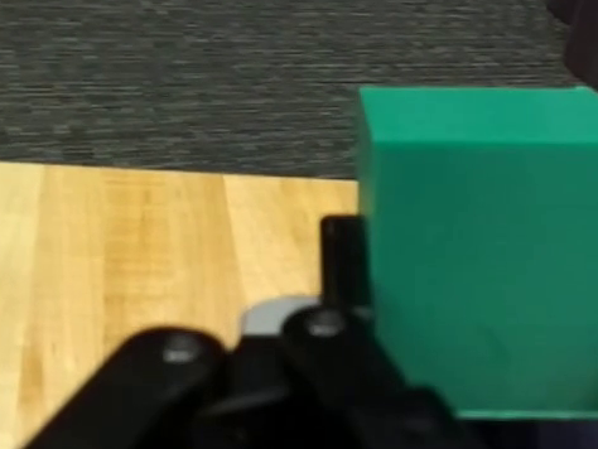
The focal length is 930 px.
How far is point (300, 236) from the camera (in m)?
0.39
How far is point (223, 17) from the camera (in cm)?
270.6
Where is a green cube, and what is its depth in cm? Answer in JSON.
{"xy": [511, 175], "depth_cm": 13.6}
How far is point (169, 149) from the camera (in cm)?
205.0
